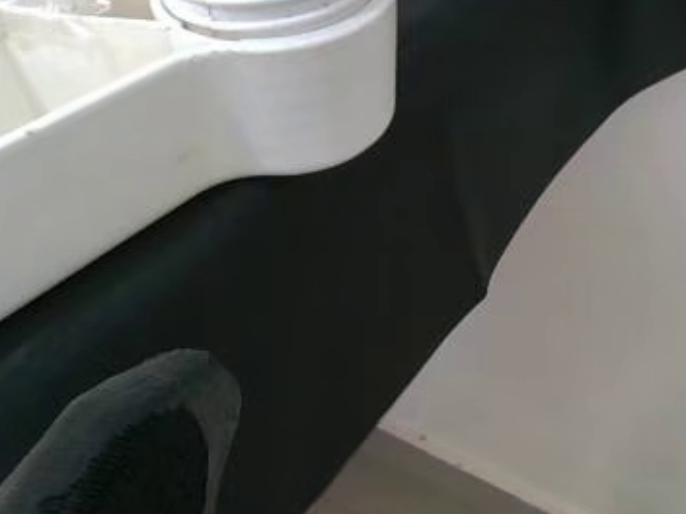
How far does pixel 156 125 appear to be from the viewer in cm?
20.6

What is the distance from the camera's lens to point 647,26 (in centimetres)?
41.0

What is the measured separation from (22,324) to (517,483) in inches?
29.59

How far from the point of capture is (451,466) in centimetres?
90.6

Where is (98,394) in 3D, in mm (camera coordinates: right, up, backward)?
(-25, -14, -86)

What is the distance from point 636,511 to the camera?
0.790 meters

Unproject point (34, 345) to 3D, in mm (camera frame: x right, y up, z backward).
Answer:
(-73, -21, -200)

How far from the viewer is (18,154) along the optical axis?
18.4 centimetres

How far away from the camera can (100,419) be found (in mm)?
79

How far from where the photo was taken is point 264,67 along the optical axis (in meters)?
0.208

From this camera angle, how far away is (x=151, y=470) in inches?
3.10

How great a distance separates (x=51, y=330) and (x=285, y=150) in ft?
0.255

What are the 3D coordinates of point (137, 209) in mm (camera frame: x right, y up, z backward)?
(-53, 12, -215)

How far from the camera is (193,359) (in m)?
0.096

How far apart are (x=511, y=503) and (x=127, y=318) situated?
0.753 meters
